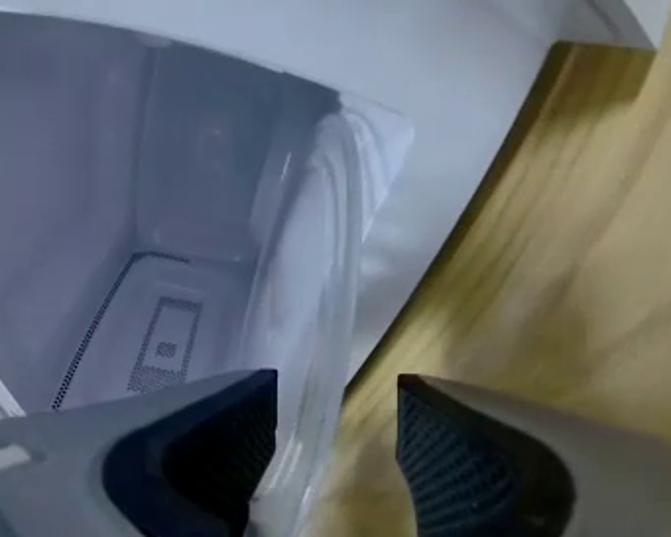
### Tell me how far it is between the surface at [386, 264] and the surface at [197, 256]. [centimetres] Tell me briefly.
roughly 36.8 centimeters

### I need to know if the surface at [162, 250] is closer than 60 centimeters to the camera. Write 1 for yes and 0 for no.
1

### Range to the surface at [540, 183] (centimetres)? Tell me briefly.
8.5 centimeters.

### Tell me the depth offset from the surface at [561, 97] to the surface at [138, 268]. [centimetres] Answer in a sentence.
The surface at [138, 268] sits 27.1 centimeters further back.

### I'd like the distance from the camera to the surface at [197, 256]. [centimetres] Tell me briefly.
Roughly 40.3 centimeters from the viewpoint.

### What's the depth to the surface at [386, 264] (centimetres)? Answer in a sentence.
It's 10.3 centimeters away.

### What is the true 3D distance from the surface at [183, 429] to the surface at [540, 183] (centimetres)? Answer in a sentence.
I'd say 12.0 centimeters.

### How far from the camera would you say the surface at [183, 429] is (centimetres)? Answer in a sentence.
I'd estimate 5.4 centimeters.

